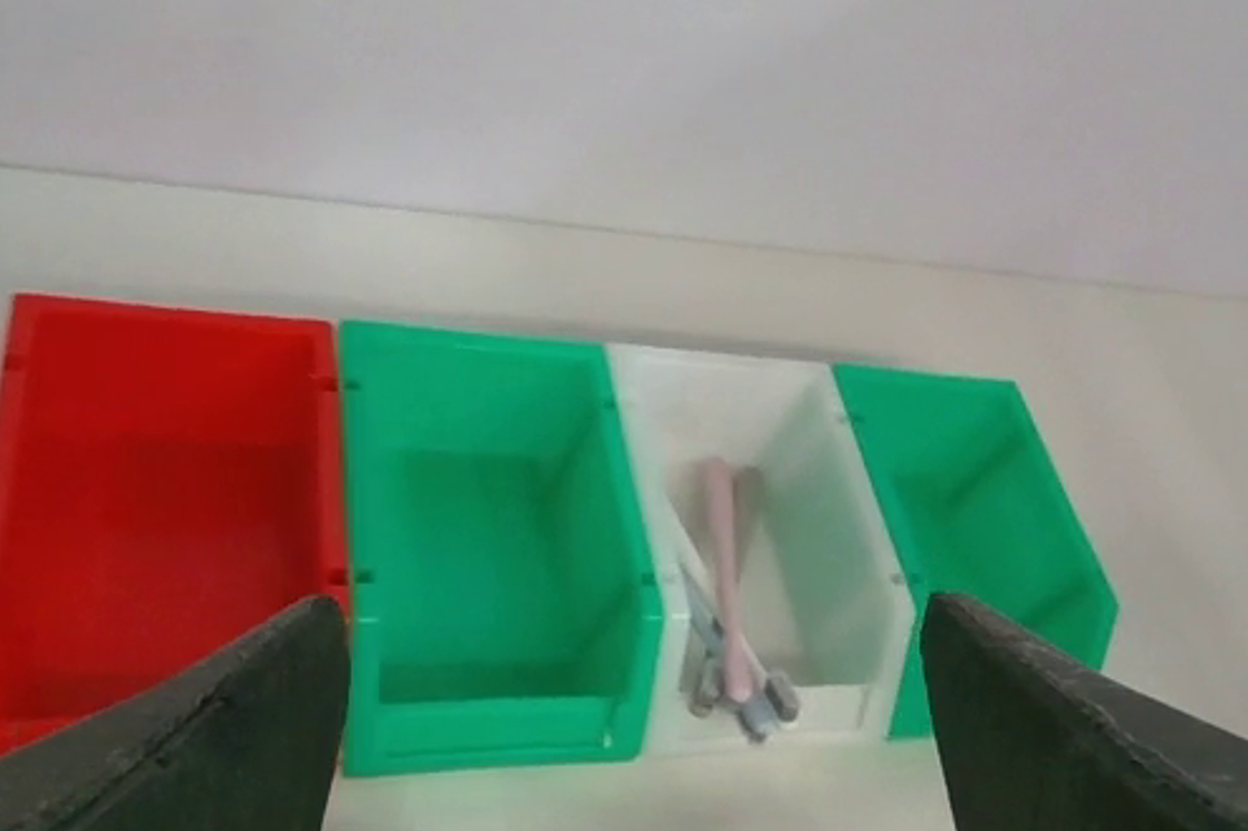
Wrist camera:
### Give the depth of the green bins relative to the camera. A rough figure will do.
20 inches.

### How wide is the green bins from the gripper's point of view? A rough figure will do.
5 inches.

### How big is the green bins along its longest side? A rough figure will do.
7 inches.

### How far away does the toothbrushes sit from the point where this was shot? A rough figure will do.
20 inches.

### How far does the camera sit from the red bin? A rough figure will do.
18 inches.

